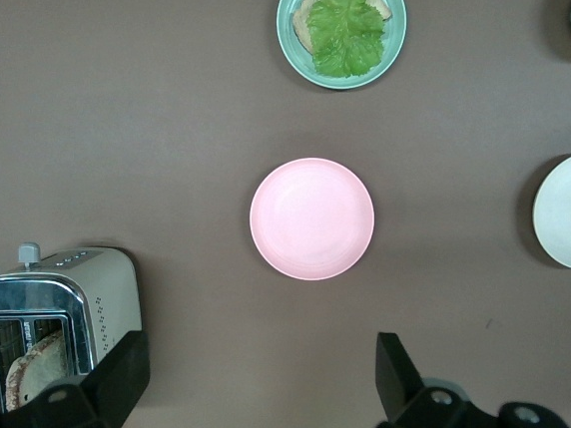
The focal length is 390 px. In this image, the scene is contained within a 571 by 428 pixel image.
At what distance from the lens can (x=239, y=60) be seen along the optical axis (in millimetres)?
613

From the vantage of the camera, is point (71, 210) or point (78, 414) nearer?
point (78, 414)

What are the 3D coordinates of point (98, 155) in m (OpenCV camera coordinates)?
(-0.307, -0.097, 0.633)

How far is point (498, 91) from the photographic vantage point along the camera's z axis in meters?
0.623

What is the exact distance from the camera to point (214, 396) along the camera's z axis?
695 millimetres

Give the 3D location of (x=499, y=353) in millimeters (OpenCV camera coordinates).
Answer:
(383, 250, 687)

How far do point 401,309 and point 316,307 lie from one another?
14.8 cm

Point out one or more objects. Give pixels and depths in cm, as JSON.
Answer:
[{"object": "pink plate", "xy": [310, 218], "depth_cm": 64.8}]

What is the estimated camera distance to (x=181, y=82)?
61.7 cm

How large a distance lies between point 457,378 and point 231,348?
410 millimetres

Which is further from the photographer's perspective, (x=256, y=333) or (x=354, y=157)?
(x=256, y=333)

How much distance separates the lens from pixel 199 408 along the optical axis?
69.8 centimetres

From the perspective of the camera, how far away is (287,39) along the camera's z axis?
59.3cm

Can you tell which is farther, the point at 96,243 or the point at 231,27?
the point at 96,243

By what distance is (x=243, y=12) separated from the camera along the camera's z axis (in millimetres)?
603

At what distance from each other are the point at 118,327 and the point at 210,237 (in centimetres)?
19.4

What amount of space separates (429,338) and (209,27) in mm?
642

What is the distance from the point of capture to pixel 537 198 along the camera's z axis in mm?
628
